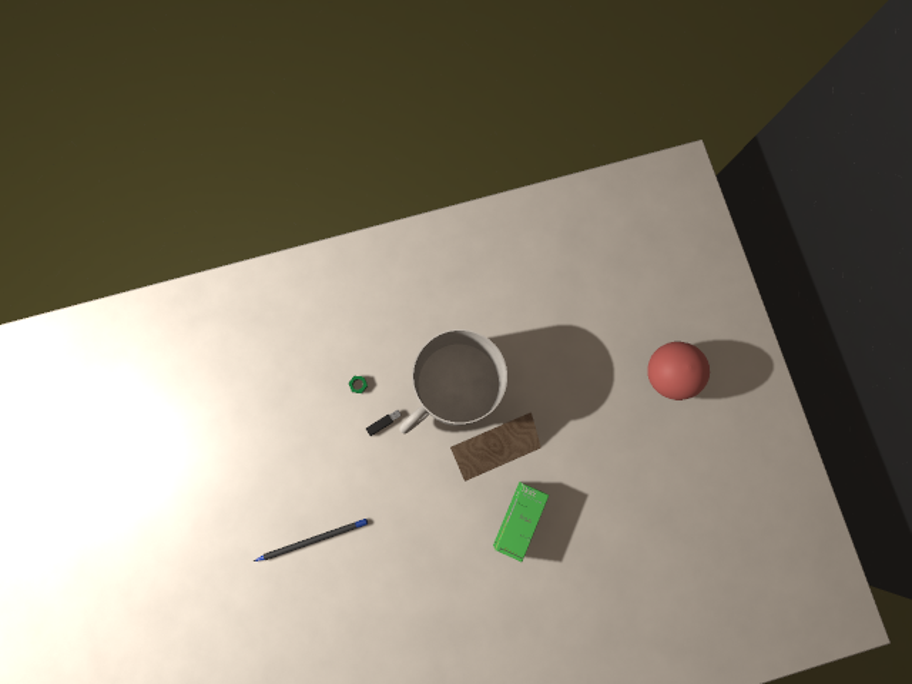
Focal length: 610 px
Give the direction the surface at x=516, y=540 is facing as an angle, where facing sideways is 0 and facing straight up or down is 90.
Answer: 90°
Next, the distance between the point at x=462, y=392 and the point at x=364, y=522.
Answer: 184 mm
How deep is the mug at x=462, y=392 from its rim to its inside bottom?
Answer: 84 mm
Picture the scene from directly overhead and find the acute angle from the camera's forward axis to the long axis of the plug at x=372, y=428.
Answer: 55°
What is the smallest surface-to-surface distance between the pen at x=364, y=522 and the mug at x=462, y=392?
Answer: 111 mm
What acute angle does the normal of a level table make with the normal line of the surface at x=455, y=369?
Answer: 0°
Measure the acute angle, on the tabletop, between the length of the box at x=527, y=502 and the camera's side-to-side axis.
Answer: 66°
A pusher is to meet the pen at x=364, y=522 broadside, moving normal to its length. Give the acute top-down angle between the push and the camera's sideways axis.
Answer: 69°
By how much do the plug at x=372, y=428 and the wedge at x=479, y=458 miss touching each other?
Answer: 68 mm
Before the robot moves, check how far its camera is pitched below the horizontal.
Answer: 80°
